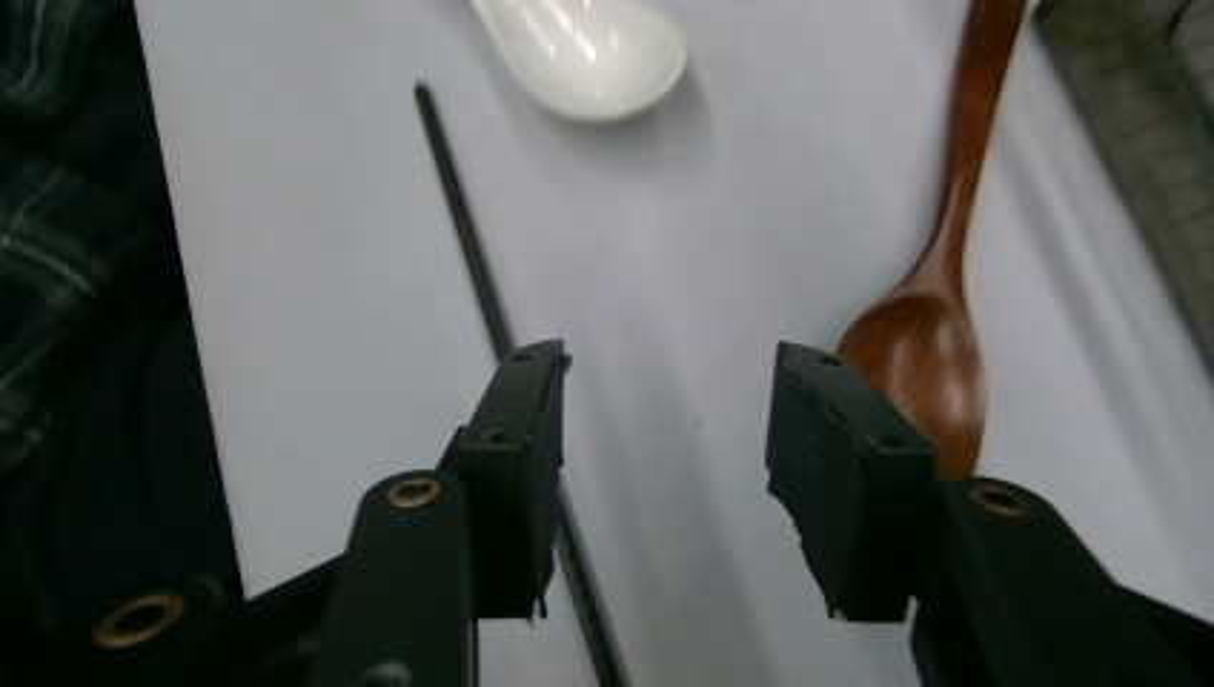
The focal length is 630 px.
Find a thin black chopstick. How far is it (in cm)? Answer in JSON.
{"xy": [591, 622], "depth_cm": 14.9}
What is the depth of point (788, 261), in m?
0.172
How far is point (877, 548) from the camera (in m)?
0.070
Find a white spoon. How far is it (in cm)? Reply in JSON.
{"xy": [591, 50], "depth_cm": 16.6}
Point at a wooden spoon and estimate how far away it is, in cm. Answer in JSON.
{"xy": [909, 344], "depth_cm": 15.5}
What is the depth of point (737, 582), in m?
0.153
